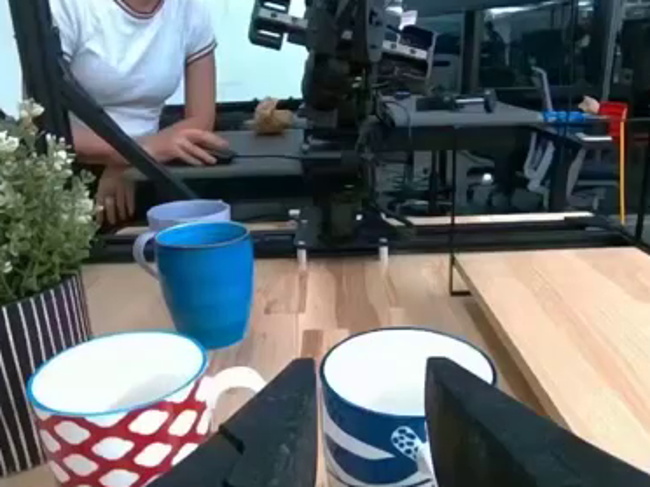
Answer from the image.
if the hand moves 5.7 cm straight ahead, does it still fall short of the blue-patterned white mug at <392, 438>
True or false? true
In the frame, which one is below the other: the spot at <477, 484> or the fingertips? the spot at <477, 484>
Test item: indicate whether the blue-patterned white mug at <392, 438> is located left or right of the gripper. right
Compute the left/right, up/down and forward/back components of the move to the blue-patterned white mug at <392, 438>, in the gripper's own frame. right by 1.7 cm / down by 8.6 cm / forward by 10.1 cm
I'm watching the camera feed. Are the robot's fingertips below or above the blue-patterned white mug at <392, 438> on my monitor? above
